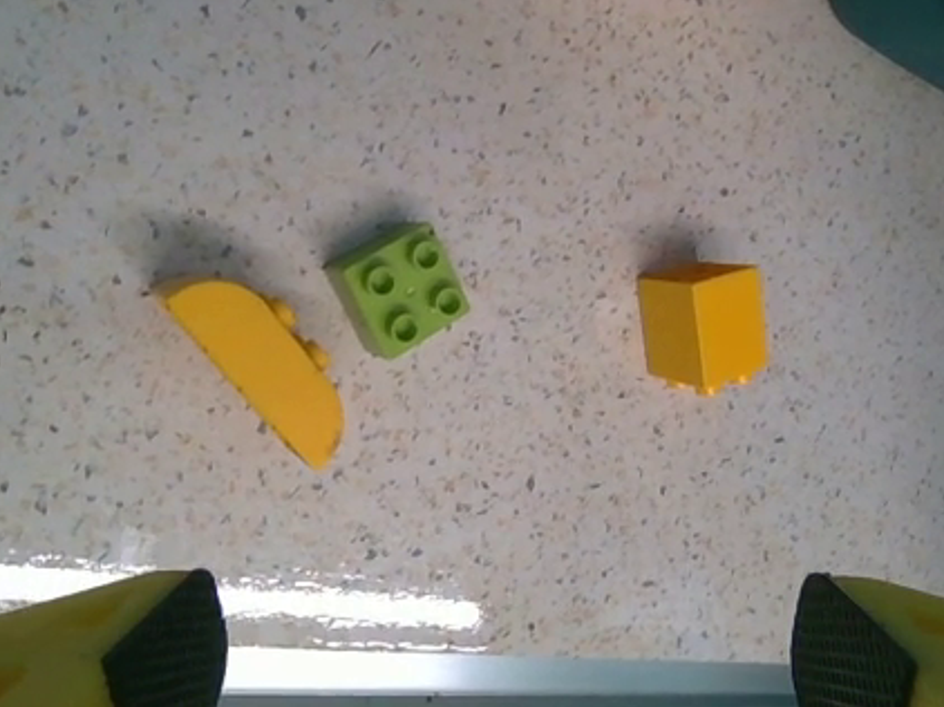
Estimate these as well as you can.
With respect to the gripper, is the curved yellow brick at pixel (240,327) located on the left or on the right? Left
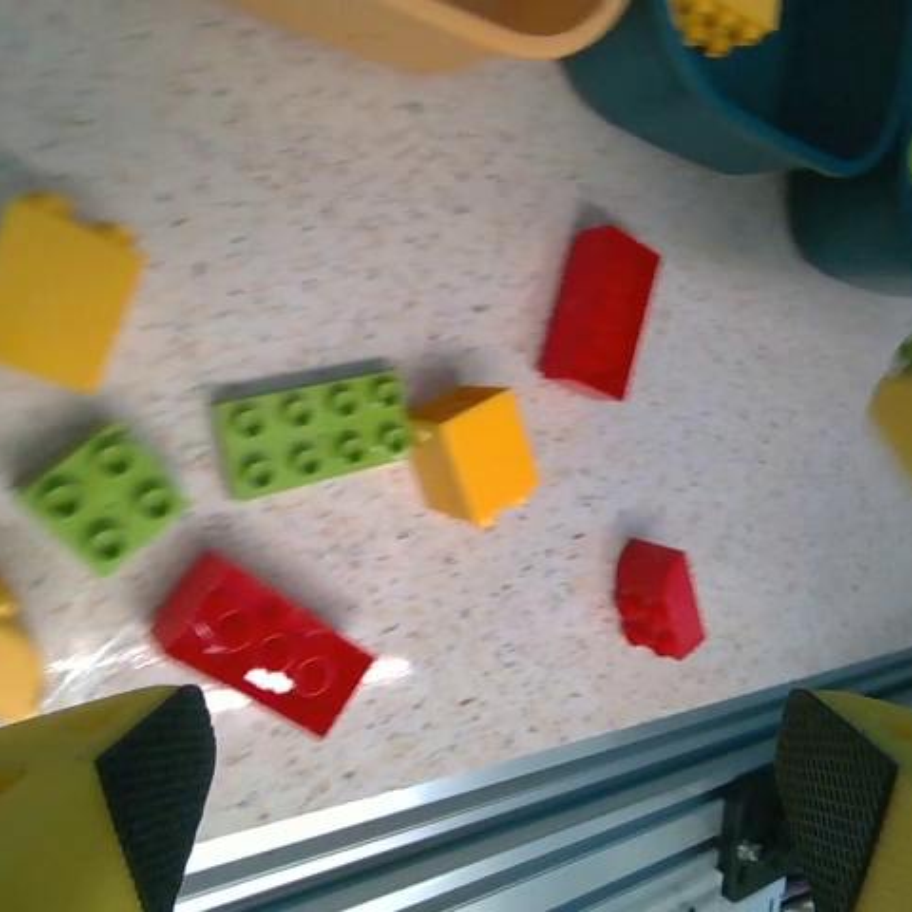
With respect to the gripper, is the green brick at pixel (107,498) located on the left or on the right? Left
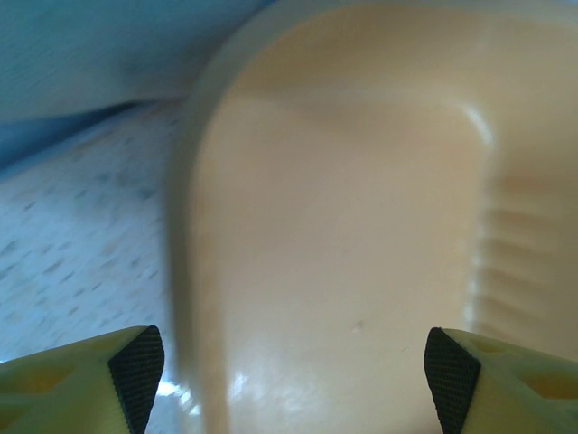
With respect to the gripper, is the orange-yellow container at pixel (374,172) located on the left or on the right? Right
